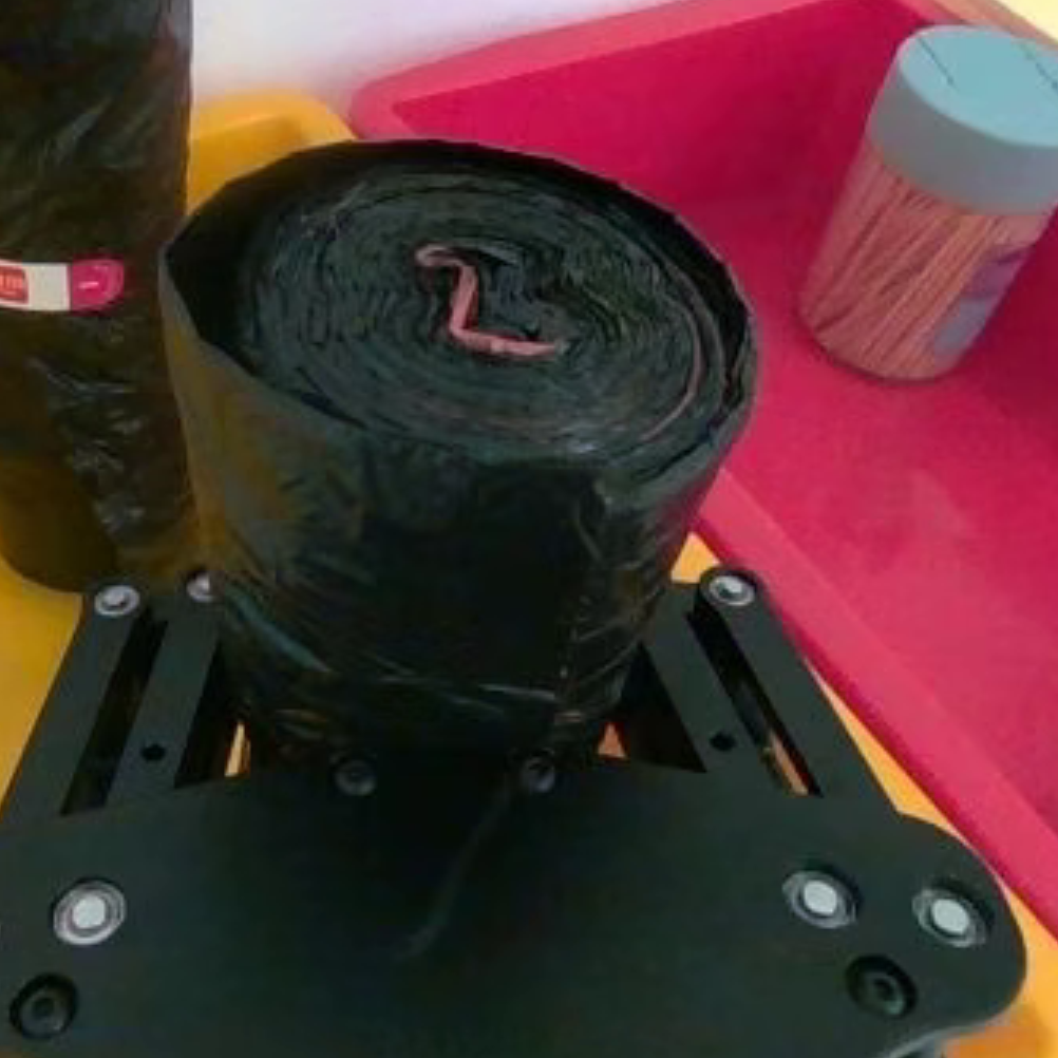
1. Looking at the picture, what's the actual width of the garbage bag seen at x=441, y=403?
[1] 4.6 centimetres
[2] 17.8 centimetres
[3] 11.3 centimetres
[4] 7.2 centimetres
[1]
